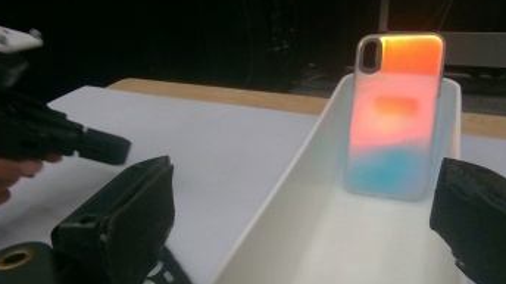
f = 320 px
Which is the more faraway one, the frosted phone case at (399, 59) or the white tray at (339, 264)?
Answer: The frosted phone case.
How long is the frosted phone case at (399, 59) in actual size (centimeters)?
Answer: Roughly 14.4 centimeters.
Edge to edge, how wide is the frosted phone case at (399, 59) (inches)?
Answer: Roughly 2.8 inches.
